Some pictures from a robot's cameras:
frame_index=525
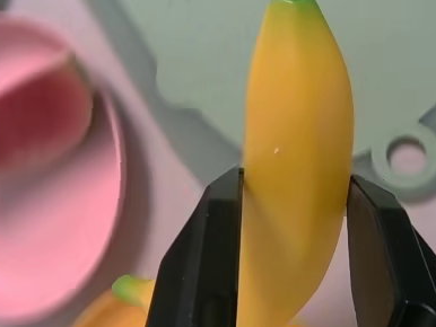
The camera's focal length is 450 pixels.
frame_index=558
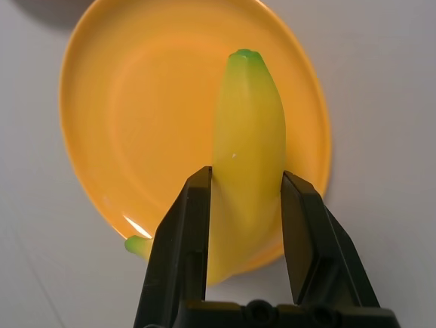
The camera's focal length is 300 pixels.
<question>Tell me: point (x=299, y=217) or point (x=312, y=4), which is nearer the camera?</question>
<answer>Point (x=299, y=217)</answer>
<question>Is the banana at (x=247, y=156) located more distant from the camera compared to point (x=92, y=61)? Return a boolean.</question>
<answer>False</answer>
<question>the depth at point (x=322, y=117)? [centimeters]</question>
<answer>16.2 centimeters</answer>
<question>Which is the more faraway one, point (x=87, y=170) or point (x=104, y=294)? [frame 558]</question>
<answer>Point (x=104, y=294)</answer>
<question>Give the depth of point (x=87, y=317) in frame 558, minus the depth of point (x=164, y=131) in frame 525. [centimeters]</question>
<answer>4.7 centimeters</answer>
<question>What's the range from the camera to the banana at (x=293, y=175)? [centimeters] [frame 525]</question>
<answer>11.6 centimeters</answer>
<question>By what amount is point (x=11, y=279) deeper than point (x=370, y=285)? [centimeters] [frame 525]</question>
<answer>22.4 centimeters</answer>
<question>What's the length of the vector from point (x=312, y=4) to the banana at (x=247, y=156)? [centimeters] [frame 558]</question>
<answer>9.5 centimeters</answer>
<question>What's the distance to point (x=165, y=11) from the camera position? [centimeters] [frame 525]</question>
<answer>28.2 centimeters</answer>
